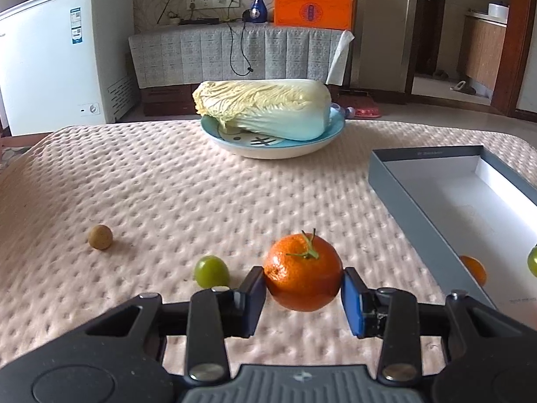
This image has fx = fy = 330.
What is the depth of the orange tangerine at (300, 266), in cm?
14.8
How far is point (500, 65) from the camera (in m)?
2.237
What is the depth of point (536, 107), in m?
2.209
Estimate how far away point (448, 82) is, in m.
2.995
